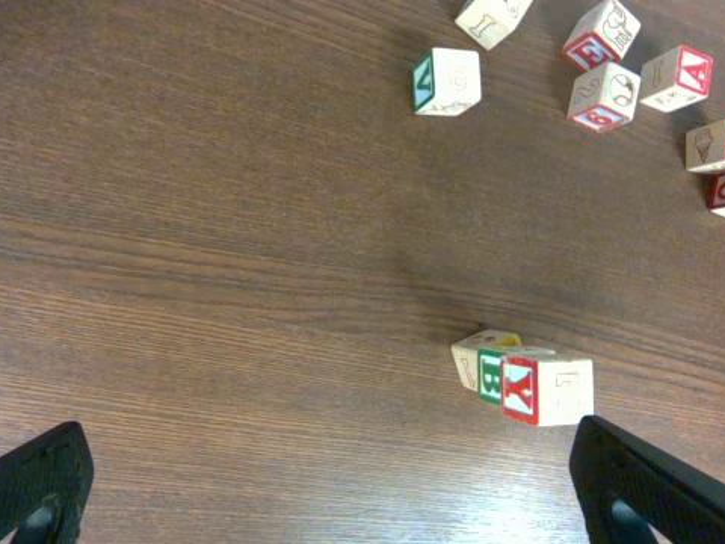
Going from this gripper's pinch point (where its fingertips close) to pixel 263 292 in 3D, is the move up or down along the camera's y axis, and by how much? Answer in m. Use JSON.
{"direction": "up", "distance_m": 0.022}

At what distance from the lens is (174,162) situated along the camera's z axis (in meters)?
0.269

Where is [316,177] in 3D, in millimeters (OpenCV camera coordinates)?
(-28, -57, 295)

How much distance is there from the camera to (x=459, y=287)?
1.056ft

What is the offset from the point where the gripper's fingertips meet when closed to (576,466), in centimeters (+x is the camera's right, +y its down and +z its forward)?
(4.8, 0.4, 0.3)

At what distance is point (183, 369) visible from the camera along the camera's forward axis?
0.265 m

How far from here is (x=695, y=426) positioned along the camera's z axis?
0.380 meters

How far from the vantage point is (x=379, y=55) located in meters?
0.312

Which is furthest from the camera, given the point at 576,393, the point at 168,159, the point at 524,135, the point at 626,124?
the point at 626,124

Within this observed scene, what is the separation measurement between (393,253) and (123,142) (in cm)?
16.8

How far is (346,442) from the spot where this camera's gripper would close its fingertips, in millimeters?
209

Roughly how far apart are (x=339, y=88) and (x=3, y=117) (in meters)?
0.185

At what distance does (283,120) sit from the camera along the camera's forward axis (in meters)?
0.290

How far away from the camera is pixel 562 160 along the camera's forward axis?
0.353m

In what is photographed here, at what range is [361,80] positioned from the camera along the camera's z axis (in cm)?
30.8

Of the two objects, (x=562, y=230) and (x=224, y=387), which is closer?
(x=224, y=387)

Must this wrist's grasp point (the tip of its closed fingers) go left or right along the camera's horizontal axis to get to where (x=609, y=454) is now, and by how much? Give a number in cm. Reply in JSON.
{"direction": "right", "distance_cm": 4.9}

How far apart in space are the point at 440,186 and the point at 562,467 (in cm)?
20.8

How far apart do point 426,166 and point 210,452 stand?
216mm

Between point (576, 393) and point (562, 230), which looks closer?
point (576, 393)

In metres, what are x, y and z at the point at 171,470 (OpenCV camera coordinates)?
(-0.104, 0.108, 0.261)

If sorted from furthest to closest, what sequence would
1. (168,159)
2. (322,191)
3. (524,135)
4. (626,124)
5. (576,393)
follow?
(626,124) → (524,135) → (322,191) → (168,159) → (576,393)

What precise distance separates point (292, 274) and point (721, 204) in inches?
13.06

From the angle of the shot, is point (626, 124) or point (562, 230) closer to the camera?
point (562, 230)

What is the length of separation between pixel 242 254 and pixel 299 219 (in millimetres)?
40

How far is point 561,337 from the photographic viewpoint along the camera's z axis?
1.131ft

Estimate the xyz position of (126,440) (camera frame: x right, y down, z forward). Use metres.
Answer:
(-0.126, 0.090, 0.254)
